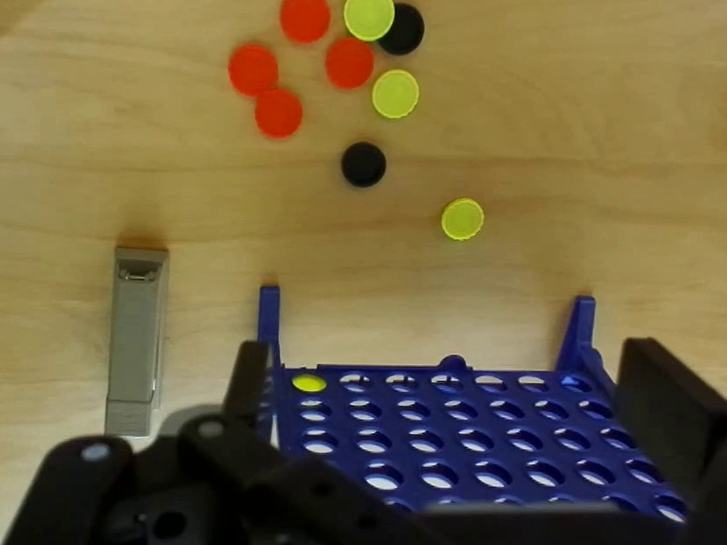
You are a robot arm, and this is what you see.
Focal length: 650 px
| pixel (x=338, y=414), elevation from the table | 10.8cm |
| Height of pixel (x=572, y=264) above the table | 0.0cm |
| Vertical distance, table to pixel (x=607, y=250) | 0.0cm |
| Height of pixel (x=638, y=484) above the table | 18.2cm |
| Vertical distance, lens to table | 44.4cm |
